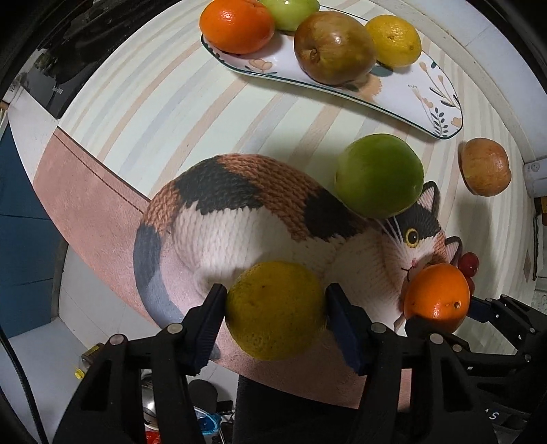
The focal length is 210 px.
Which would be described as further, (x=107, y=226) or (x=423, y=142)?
(x=423, y=142)

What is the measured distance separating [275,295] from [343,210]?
85mm

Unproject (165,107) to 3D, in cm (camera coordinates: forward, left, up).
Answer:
(13.9, 9.4, 10.8)

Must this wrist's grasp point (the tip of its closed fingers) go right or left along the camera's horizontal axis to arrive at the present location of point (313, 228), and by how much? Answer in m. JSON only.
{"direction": "right", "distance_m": 0.027}

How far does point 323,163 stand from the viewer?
0.146 meters

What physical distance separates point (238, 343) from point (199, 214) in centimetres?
8.9

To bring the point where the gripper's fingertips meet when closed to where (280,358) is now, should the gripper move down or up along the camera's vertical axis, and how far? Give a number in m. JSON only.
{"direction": "down", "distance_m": 0.030}

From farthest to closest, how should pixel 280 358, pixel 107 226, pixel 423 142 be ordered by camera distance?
pixel 423 142 → pixel 107 226 → pixel 280 358

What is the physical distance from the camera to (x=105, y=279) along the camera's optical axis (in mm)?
133

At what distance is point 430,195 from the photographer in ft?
0.503

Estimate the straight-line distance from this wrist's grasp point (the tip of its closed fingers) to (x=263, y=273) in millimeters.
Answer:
29

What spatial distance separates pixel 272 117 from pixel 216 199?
0.250 feet

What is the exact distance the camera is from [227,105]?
143mm

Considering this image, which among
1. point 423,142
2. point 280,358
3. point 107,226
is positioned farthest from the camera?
point 423,142

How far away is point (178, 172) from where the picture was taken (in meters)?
0.139

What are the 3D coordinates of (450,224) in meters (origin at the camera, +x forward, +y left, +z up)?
(0.155, -0.175, 0.008)

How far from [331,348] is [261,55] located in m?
0.257

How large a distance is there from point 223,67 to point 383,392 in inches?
9.22

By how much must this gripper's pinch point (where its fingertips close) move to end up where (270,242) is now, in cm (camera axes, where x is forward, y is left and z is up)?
(1.2, 0.3, 2.8)

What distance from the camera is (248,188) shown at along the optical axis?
14.2cm

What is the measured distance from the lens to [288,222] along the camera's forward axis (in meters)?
0.144

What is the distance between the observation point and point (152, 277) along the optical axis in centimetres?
13.6

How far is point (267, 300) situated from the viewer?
3.67 inches

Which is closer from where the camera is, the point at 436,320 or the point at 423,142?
the point at 436,320

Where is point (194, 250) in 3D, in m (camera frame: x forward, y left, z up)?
(0.139, 0.056, -0.013)

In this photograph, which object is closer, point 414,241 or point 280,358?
point 280,358

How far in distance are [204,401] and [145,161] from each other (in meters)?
1.059
